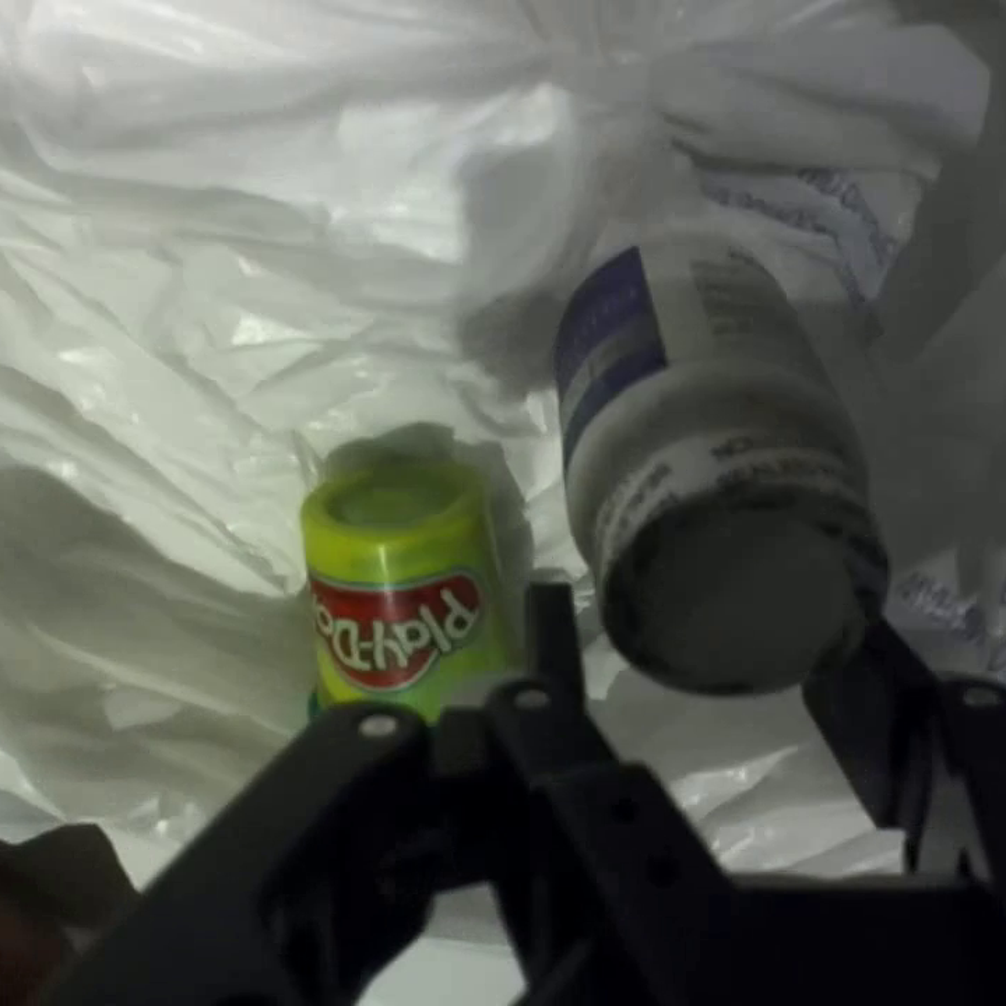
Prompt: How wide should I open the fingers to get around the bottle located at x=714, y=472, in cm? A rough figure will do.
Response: 4 cm

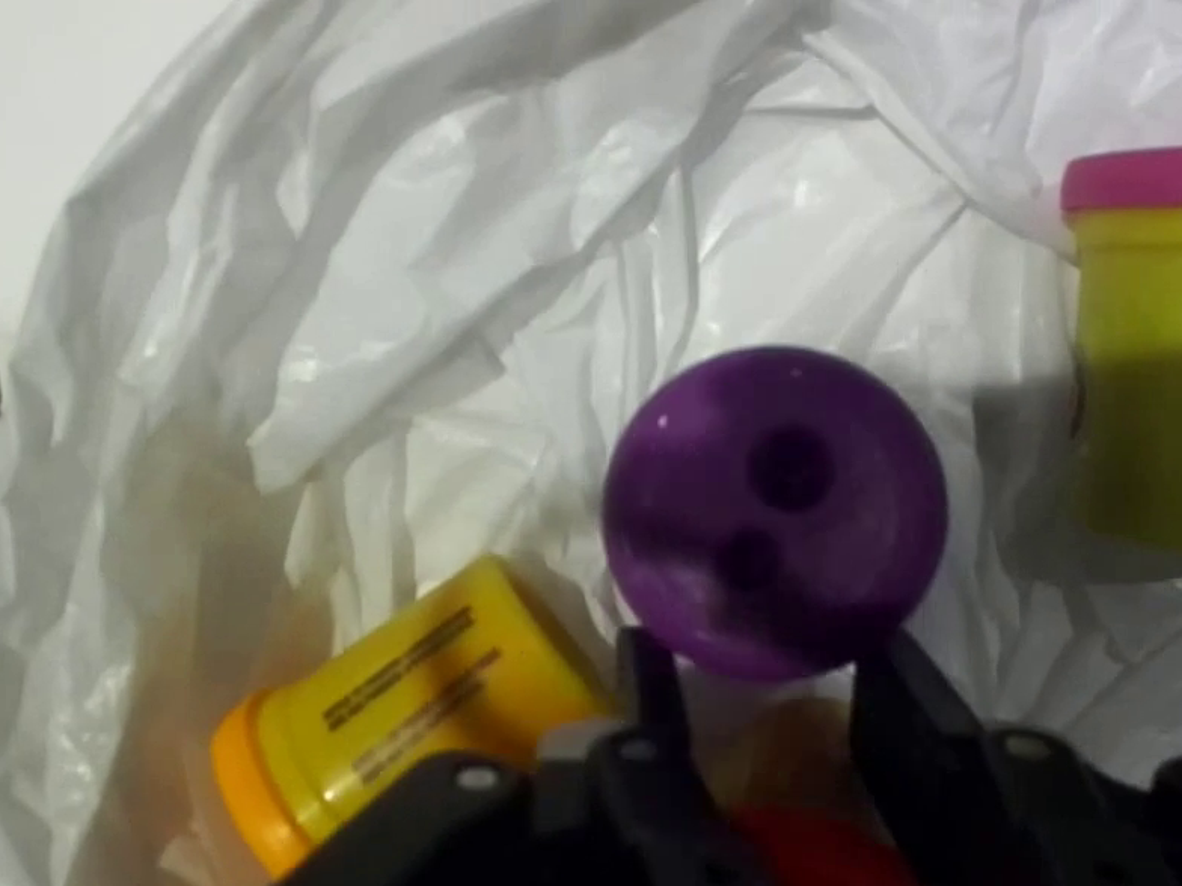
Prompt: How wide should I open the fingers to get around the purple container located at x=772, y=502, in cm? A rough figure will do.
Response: 5 cm

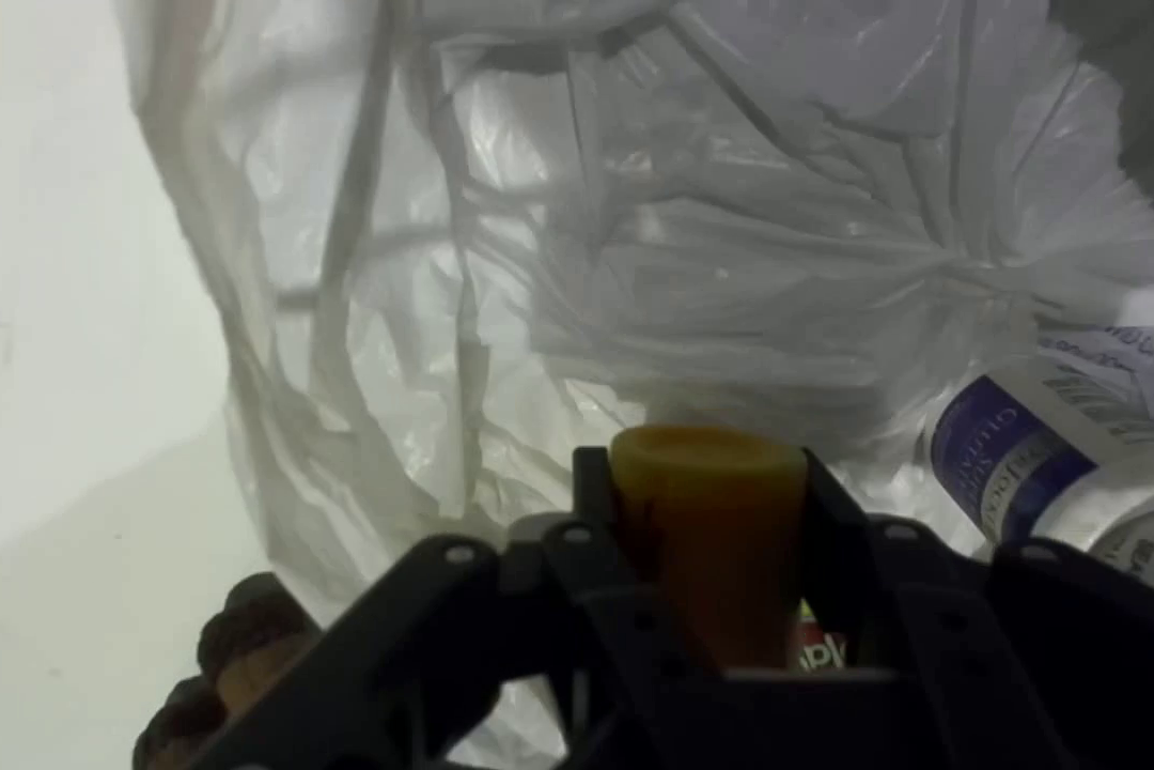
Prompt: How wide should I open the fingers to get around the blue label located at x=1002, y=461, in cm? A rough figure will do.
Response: 3 cm

